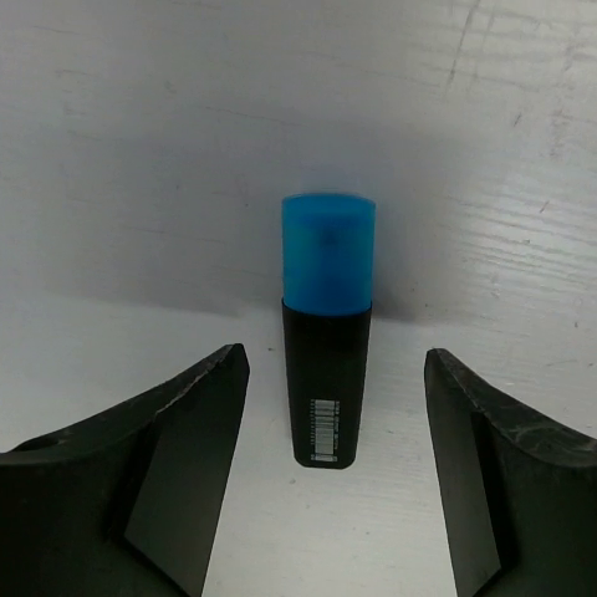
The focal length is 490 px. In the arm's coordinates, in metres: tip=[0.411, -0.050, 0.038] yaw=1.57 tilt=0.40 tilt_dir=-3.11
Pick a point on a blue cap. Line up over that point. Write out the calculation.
Blue cap: at (326, 261)
Spot straight below the gripper: (334, 352)
Gap right in the image ~ -0.001 m
Gap up in the image ~ 0.031 m
Image right, in the arm's axes = (cos(yaw), sin(yaw)) = (cos(1.57), sin(1.57)) = (0.001, 1.000)
Image up, in the arm's axes = (-sin(yaw), cos(yaw)) = (-1.000, 0.001)
Move = gap right * image right + gap up * image up = -0.001 * (0.001, 1.000) + 0.031 * (-1.000, 0.001) = (-0.031, -0.001) m
New position = tip + move = (0.411, -0.050) + (-0.031, -0.001) = (0.380, -0.051) m
Length of the move = sqrt((-0.031)**2 + (-0.001)**2) = 0.031 m
Already lined up (within 0.02 m)? 0.031 >= 0.02, so no
